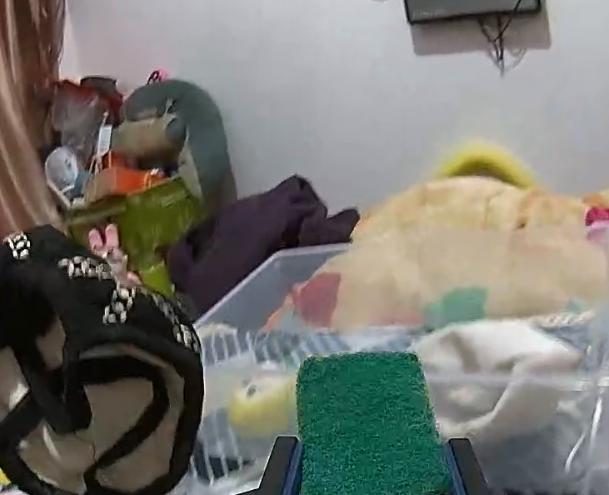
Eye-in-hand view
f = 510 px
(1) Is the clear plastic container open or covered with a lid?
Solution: The clear plastic container is open at the top.
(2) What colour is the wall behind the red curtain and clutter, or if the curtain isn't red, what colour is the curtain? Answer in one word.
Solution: Brown
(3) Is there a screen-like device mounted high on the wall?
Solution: Yes, near the top edge.
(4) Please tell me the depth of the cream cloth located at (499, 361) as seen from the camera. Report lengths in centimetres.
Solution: 19.6
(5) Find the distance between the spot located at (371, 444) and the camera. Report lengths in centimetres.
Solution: 10.7
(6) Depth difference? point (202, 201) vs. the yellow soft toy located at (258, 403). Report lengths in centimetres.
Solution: 156.9
